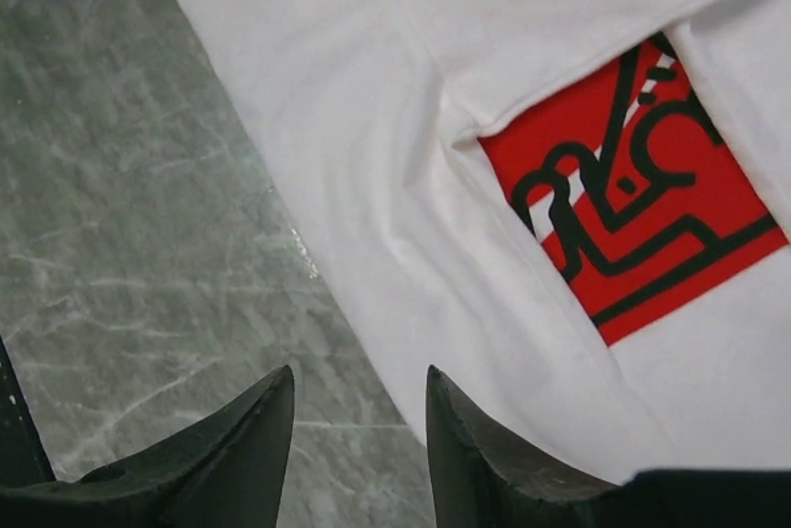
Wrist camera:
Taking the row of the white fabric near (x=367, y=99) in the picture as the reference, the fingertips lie below it.
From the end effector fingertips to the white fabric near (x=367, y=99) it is 0.173 m.
